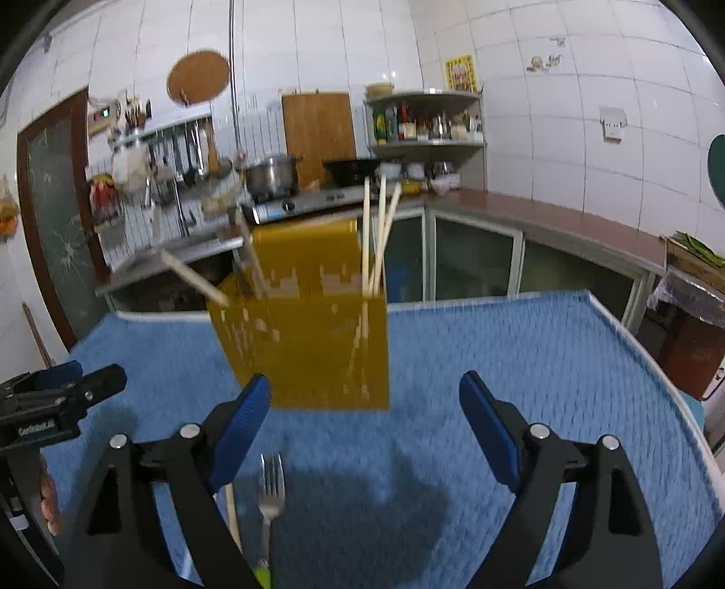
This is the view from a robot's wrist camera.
### Quick one: depth of the surface at (451, 65)? I need it in m. Format: JSON
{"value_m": 1.32}

### What distance separates the surface at (344, 150) from the camera? I need it in m. Format: JSON
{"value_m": 1.54}

### the surface at (374, 313) vs the surface at (547, 310), which is further away
Format: JSON
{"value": "surface at (547, 310)"}

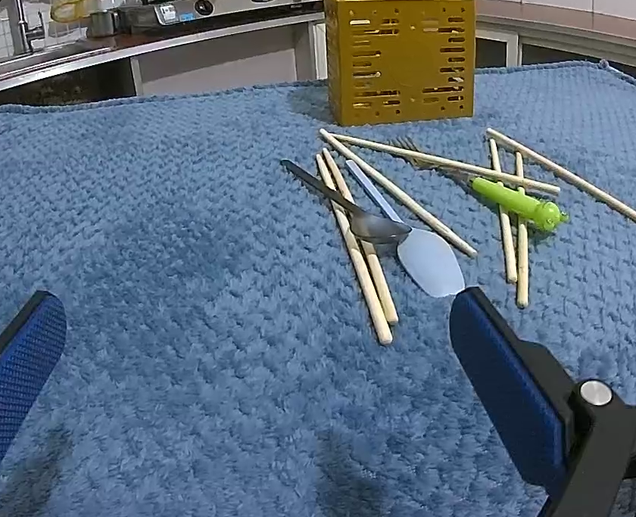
### Quick one: depth of the surface at (458, 486)? I need it in m. Format: JSON
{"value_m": 0.16}

### What distance separates the surface at (263, 313) from the camera? I need it in m. Format: JSON
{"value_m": 0.24}

### the surface at (512, 515) vs the surface at (415, 305), which is further away
Format: JSON
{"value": "surface at (415, 305)"}

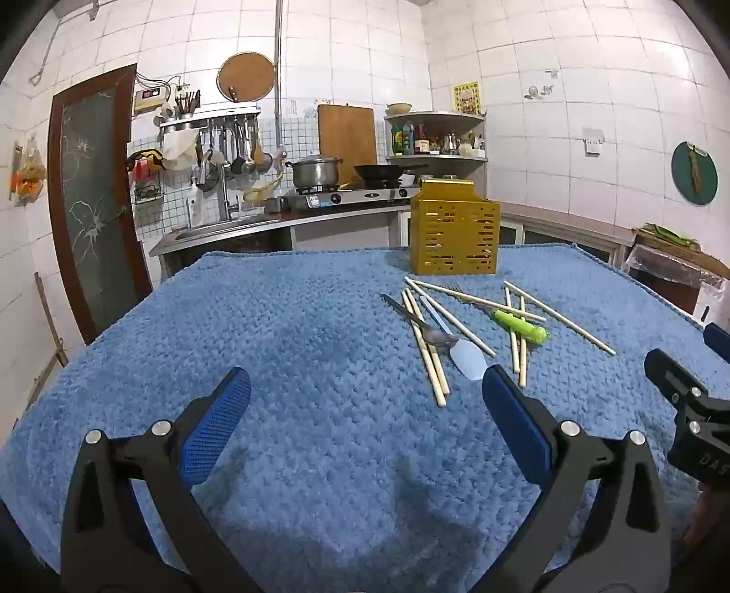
### Quick one: depth of the surface at (401, 171)? I need it in m. Format: JSON
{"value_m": 1.55}

### What distance separates the surface at (365, 265) from the camera? I need it in m. Format: JSON
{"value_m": 0.54}

### the surface at (455, 222) vs the surface at (195, 192), which is further away
Format: JSON
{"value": "surface at (195, 192)"}

